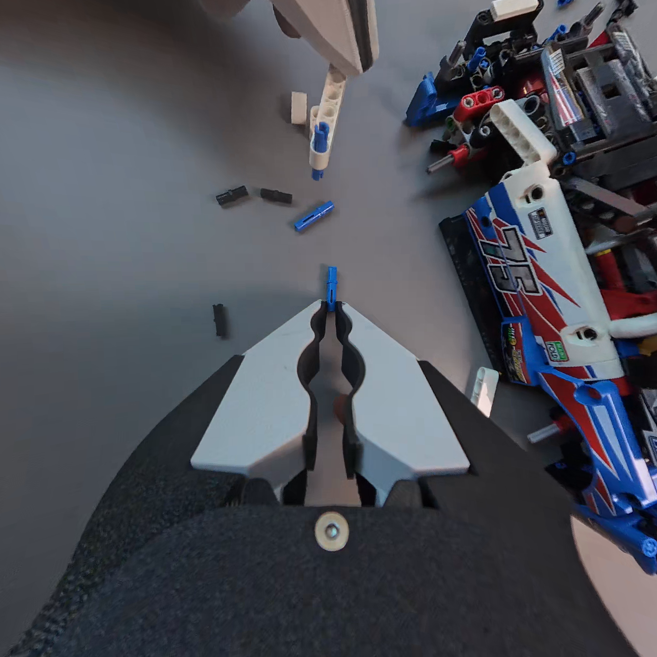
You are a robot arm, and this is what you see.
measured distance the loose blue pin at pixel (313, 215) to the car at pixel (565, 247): 12 centimetres.
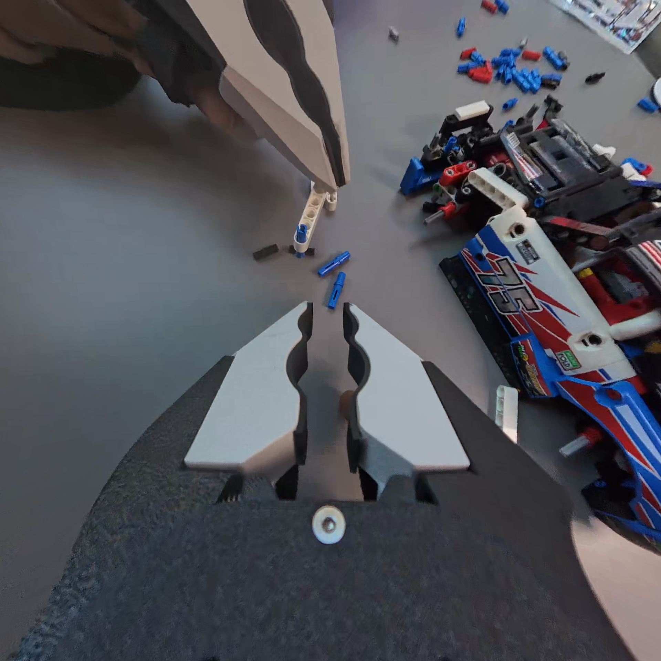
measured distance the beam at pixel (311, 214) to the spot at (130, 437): 15 centimetres.
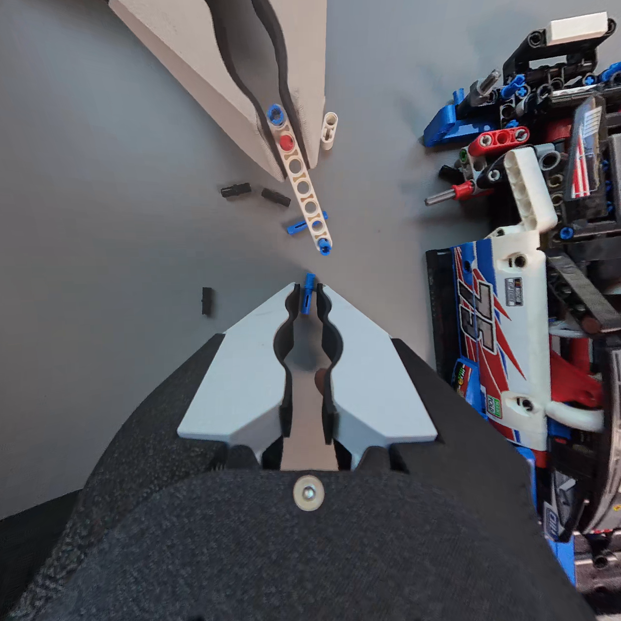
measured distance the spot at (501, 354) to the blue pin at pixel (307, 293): 10 centimetres.
